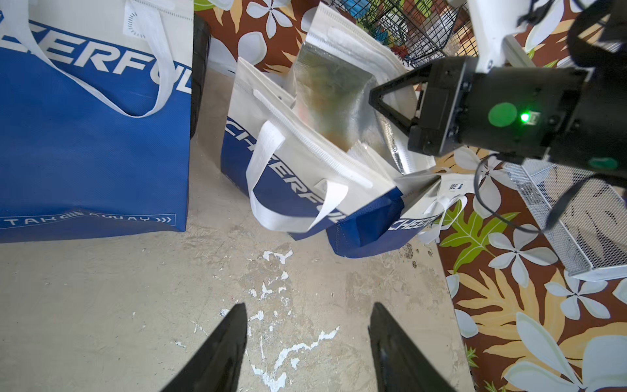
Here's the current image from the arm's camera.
Alignment to the white handle strap seen at column 153, row 38, two components please: lateral and vertical. Round it. I'd say 16 centimeters to the left and 12 centimeters up.
What's the move from fingertips to the bag seen at column 94, row 102, per gripper axis? Round it. Travel 21 centimeters to the left, 6 centimeters up and 16 centimeters forward.
Looking at this photo, what's the depth of the white handle strap seen at column 153, row 38? Round it. Around 23 centimeters.
